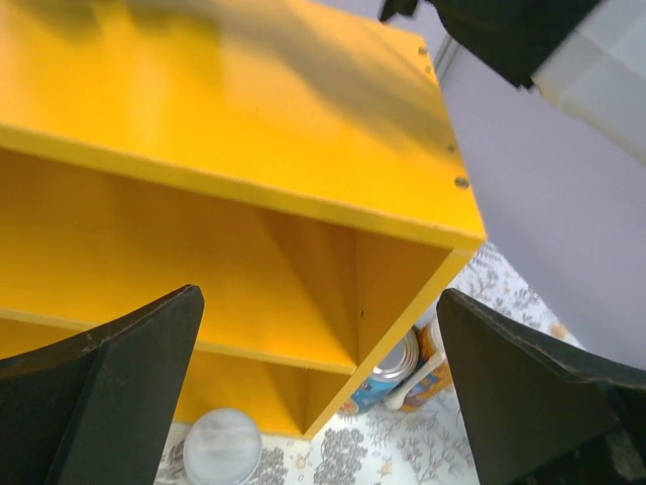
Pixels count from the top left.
Q1. Distance between end-effector fingertips and the pale-lidded can at (222, 445), in cm?
A1. ~26.8 cm

